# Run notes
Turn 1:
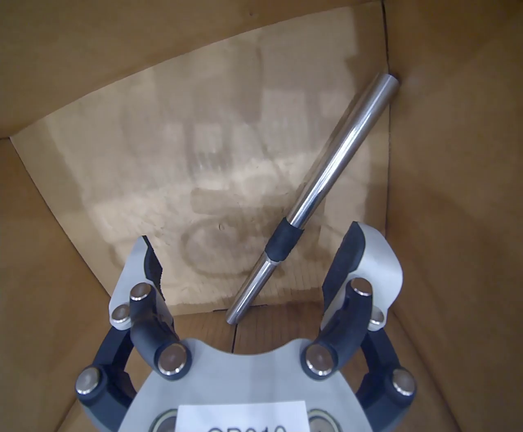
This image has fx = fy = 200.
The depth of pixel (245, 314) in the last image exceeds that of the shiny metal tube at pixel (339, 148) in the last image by 7.8 centimetres.
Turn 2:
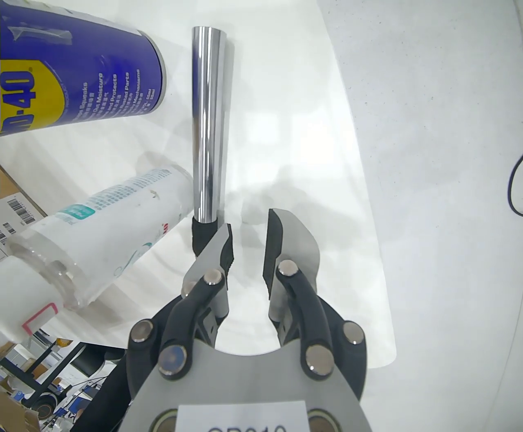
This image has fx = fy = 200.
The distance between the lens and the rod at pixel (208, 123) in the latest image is 10.7 centimetres.
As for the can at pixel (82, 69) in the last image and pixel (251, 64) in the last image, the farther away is pixel (251, 64) in the last image.
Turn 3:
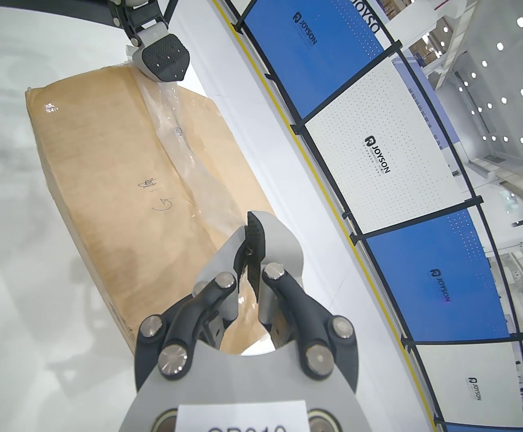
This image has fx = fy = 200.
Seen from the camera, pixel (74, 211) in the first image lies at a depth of 17.5 centimetres.
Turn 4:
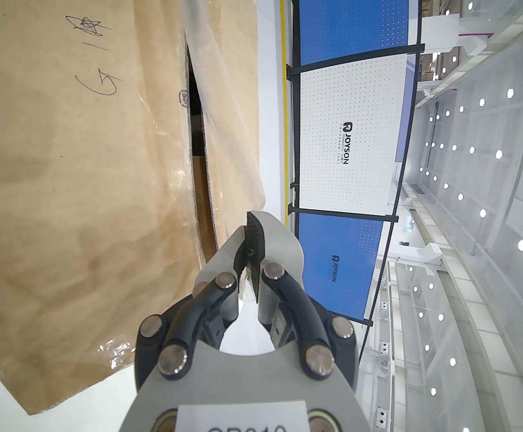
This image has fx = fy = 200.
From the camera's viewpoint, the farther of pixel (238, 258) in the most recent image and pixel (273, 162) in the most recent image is pixel (273, 162) in the most recent image.
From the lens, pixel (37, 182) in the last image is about 8.2 centimetres away.
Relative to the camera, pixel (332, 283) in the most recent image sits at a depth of 260.2 centimetres.
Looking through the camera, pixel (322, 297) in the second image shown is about 16.4 centimetres away.
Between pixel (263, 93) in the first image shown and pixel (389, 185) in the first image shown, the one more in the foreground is pixel (263, 93) in the first image shown.
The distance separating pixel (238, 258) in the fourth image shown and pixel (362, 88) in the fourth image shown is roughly 180.9 centimetres.
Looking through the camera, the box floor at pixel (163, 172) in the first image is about 15.1 centimetres away.
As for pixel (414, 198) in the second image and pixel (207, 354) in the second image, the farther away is pixel (414, 198) in the second image.
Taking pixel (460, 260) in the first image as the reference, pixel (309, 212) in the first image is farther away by 5.5 centimetres.
